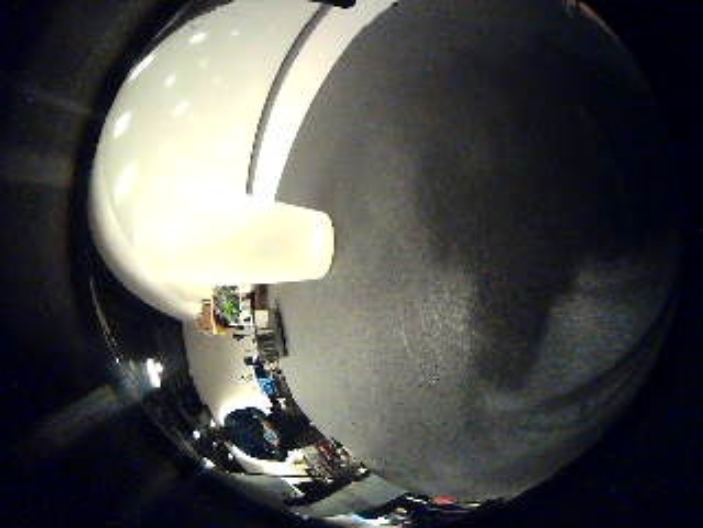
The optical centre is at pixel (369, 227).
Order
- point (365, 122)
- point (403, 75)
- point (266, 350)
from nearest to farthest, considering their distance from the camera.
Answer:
point (403, 75), point (365, 122), point (266, 350)

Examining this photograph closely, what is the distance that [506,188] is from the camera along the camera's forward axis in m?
0.06

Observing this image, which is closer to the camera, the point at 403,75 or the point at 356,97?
the point at 403,75

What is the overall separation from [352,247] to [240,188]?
2.740 ft

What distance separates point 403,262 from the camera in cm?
9.1

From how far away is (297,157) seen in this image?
387 mm

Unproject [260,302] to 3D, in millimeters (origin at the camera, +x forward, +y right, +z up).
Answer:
(1095, -1071, -669)

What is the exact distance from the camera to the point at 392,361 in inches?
3.37

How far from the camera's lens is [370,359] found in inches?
3.93

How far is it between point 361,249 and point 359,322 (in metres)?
0.06

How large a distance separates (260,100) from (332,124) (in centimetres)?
42.9

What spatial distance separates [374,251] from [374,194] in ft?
0.13

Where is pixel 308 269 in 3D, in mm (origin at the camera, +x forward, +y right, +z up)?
(136, -69, -41)

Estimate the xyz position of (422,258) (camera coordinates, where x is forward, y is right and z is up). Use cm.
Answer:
(8.2, 1.9, -1.8)

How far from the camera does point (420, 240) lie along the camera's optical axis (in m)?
0.09

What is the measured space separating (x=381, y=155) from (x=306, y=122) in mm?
442

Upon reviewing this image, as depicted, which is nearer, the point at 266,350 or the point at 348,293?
the point at 348,293

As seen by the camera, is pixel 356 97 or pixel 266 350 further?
pixel 266 350

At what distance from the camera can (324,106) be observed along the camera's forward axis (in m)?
0.29

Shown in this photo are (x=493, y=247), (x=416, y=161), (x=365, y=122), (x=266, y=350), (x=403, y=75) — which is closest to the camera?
(x=493, y=247)

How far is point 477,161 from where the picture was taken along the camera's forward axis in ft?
0.22

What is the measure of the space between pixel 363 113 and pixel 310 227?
0.13m

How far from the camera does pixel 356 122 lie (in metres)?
0.16
